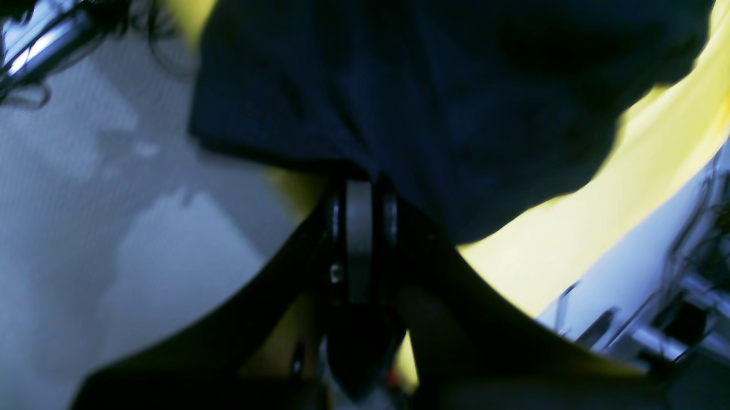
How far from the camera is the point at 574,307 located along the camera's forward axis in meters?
0.493

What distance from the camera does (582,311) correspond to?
53.7 cm
